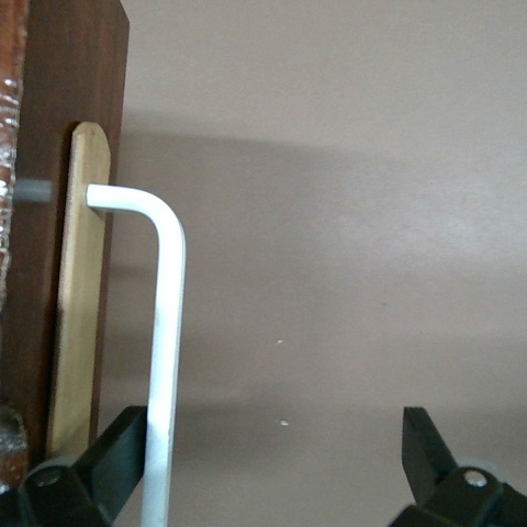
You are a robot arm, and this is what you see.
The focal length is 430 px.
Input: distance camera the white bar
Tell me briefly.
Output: That's 5 inches.
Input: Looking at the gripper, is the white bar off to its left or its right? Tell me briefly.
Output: Left for the white bar.
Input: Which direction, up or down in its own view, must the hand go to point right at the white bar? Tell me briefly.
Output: Camera frame says up.
